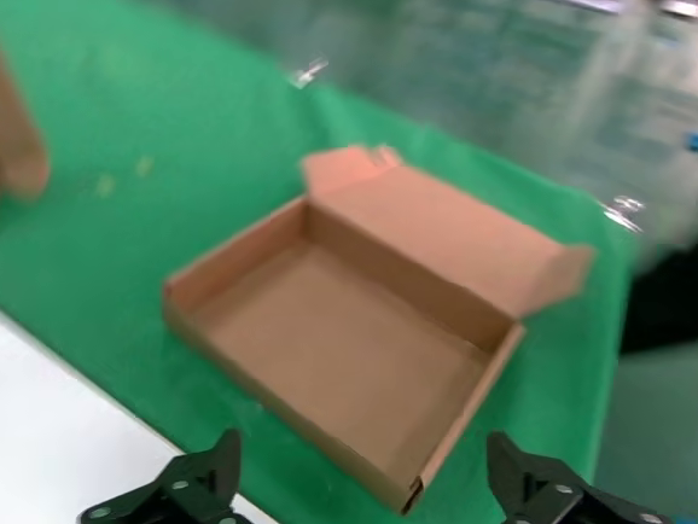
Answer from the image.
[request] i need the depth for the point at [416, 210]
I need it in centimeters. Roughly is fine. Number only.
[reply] 54
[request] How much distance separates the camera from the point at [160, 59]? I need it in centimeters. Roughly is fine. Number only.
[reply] 79
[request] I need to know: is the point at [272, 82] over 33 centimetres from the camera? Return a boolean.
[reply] true
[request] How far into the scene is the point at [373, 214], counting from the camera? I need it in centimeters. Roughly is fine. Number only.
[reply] 50
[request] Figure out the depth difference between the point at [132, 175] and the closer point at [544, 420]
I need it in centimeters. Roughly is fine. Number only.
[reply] 15
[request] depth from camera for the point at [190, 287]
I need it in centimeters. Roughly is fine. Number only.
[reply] 40
